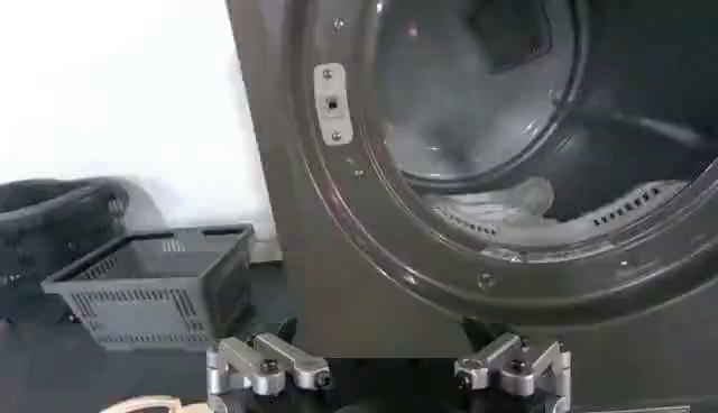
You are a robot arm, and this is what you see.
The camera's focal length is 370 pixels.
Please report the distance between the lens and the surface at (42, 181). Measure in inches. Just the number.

31.1

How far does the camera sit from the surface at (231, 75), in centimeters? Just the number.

70.7

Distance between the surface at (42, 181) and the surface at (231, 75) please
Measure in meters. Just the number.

0.485

